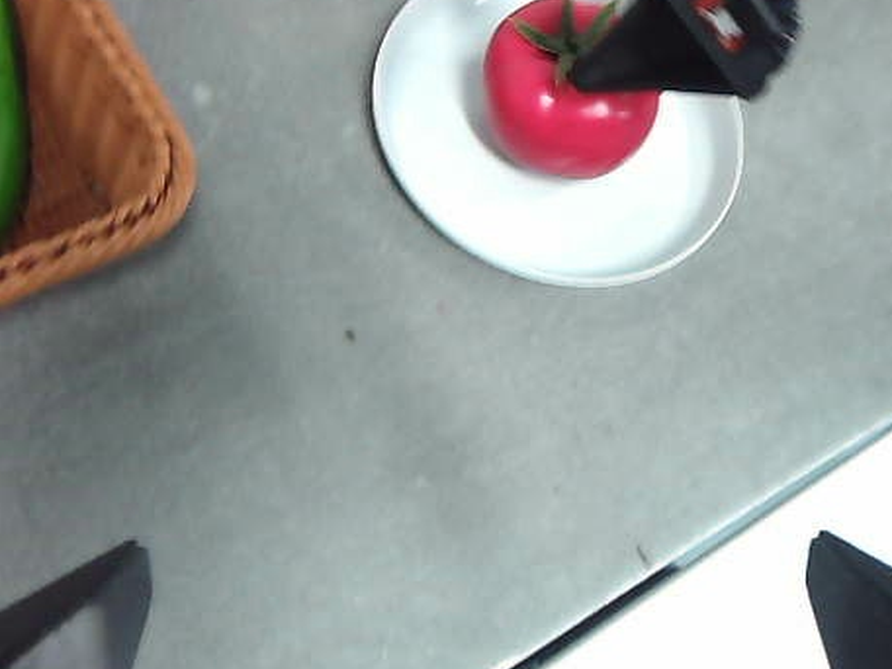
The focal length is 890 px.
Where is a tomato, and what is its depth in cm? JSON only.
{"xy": [556, 130], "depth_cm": 39.7}
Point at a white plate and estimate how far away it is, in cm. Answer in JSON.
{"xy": [621, 227], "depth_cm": 43.5}
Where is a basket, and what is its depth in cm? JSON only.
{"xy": [112, 155], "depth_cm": 35.6}
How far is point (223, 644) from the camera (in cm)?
33.7
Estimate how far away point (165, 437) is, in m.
0.36
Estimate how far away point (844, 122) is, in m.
0.49
